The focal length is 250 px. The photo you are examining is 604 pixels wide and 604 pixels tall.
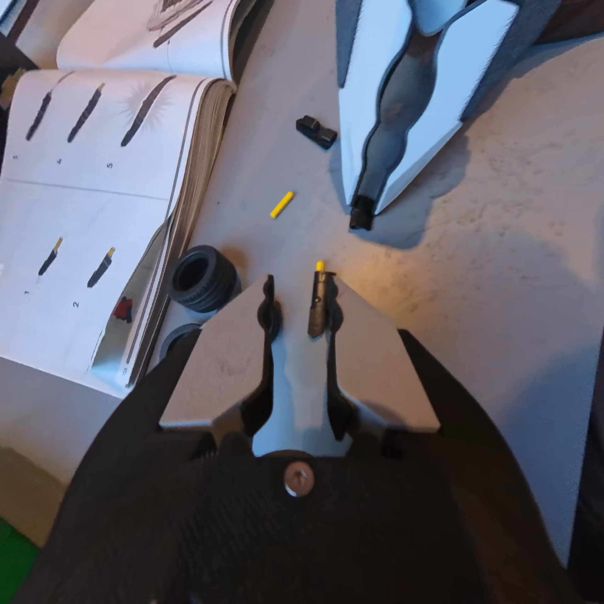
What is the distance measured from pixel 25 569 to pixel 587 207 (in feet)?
1.375

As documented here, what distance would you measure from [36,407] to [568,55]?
18.59 inches

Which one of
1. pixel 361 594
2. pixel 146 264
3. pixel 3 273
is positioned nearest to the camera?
pixel 361 594

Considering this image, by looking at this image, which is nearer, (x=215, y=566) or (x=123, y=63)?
(x=215, y=566)

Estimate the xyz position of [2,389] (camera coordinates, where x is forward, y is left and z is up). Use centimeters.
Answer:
(20.2, 23.9, -7.0)

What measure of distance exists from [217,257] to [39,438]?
0.639 feet

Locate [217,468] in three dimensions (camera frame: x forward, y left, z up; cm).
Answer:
(5.1, 1.7, -3.4)

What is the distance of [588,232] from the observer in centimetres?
15.9

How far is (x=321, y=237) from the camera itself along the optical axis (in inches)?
7.34

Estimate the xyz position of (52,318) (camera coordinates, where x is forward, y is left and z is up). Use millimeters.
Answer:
(197, 194, -13)

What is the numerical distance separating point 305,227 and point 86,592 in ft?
0.607

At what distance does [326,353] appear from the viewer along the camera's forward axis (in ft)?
0.559

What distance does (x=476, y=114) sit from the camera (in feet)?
0.606

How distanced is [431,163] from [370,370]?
6.96 inches

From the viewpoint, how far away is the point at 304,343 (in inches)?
6.85

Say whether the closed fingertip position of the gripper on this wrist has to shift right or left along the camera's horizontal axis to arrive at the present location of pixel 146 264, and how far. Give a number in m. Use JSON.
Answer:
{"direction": "left", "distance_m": 0.113}

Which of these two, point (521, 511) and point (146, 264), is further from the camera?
point (146, 264)

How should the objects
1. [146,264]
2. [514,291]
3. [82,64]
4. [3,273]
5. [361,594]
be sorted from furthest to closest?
[82,64], [3,273], [146,264], [514,291], [361,594]

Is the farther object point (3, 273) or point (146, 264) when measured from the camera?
point (3, 273)

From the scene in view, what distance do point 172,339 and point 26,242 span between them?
166 millimetres

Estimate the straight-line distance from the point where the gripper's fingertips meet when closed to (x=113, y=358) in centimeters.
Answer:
14.4

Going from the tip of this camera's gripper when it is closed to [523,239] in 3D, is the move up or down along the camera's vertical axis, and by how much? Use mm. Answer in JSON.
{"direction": "up", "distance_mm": 26}

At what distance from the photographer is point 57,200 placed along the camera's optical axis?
0.683ft

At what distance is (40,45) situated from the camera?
278 millimetres

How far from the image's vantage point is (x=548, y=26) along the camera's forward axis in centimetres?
17.7

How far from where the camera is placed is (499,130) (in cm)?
18.0

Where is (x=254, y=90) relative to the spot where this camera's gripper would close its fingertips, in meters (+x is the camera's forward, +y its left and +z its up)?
(0.069, 0.041, 0.170)
